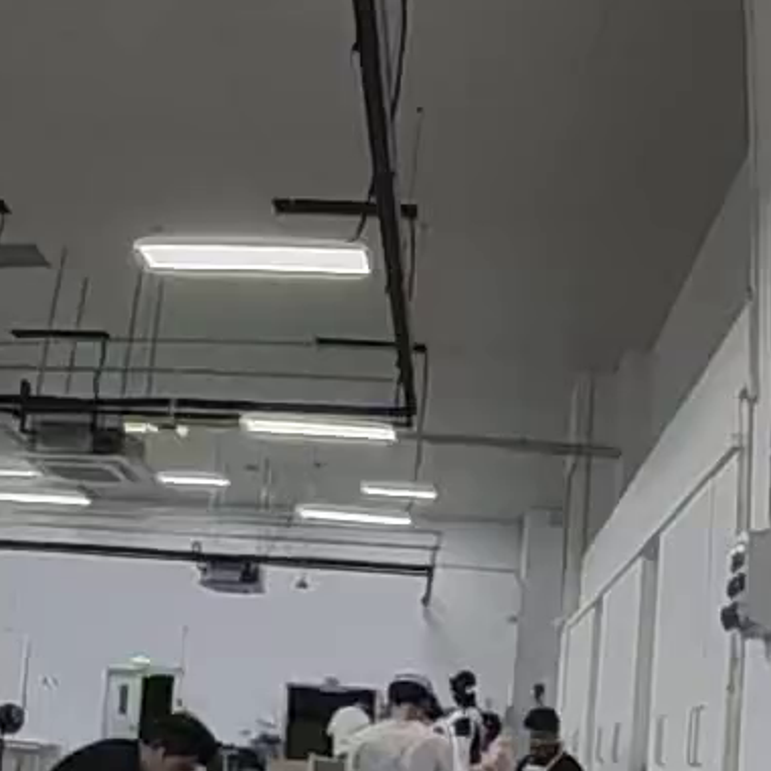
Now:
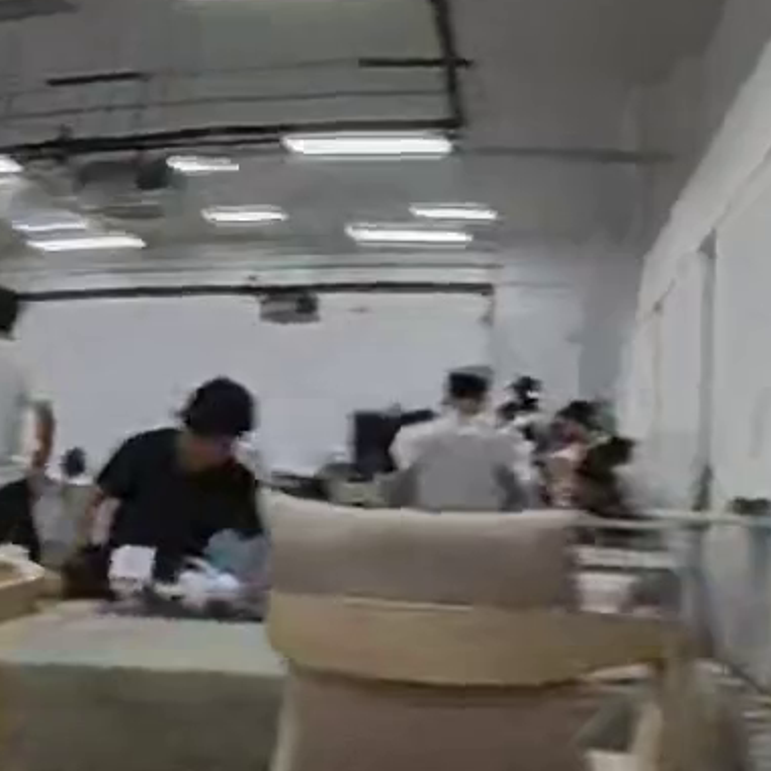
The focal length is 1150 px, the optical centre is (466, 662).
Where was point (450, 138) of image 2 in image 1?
[399, 425]
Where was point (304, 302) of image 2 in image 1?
[246, 572]
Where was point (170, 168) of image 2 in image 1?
[125, 432]
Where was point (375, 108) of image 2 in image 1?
[328, 390]
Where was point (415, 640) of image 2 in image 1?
out of view
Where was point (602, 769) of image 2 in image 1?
out of view
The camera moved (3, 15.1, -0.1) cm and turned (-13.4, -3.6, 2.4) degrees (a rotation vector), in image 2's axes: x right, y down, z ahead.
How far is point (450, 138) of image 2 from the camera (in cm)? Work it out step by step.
Match in image 1: (399, 425)
Lens distortion: too large to triangulate
Depth by eye ≈ 765.7 cm
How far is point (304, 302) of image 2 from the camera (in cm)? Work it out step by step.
Match in image 1: (246, 572)
Lens distortion: too large to triangulate
Depth by eye ≈ 788.9 cm
